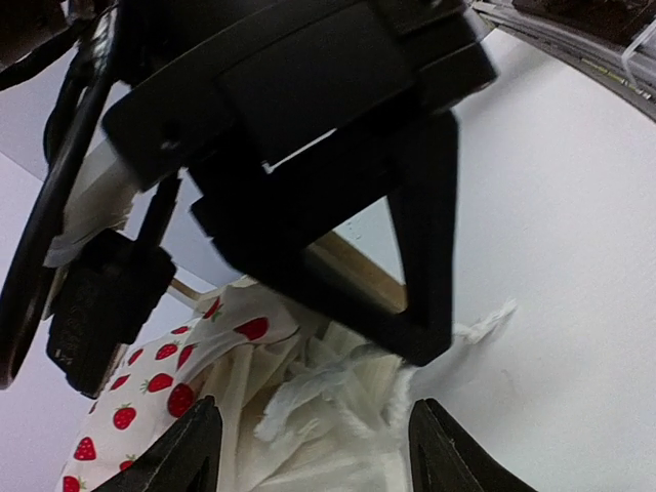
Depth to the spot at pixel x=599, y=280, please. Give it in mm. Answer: 132 millimeters
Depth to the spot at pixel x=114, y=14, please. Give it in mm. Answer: 60 millimeters
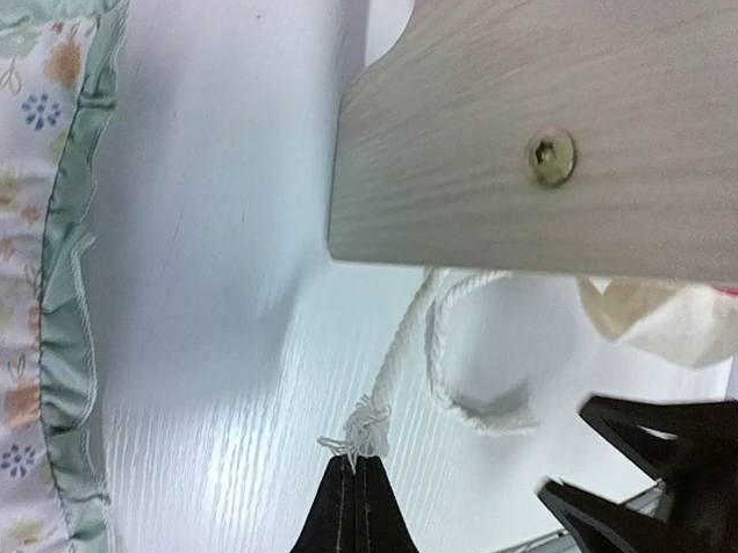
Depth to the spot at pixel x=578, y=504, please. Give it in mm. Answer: 122 millimeters
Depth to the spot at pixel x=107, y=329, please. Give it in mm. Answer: 119 millimeters
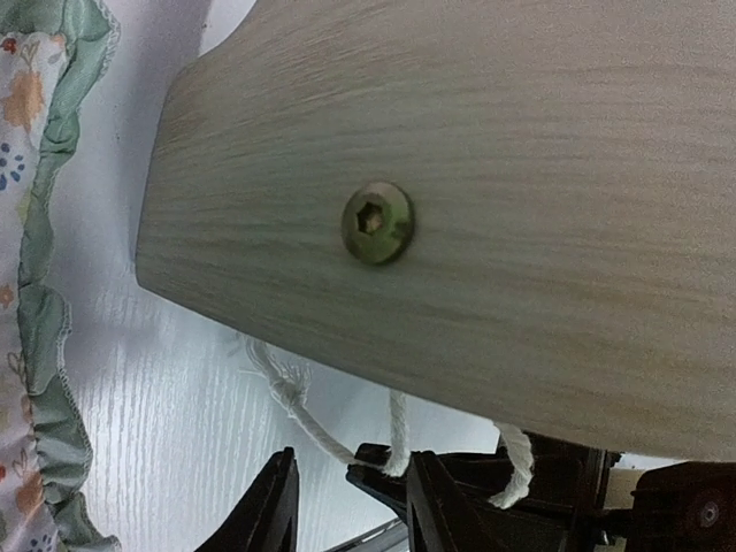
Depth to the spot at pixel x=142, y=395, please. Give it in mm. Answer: 123 millimeters
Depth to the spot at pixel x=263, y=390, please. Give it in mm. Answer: 163 millimeters
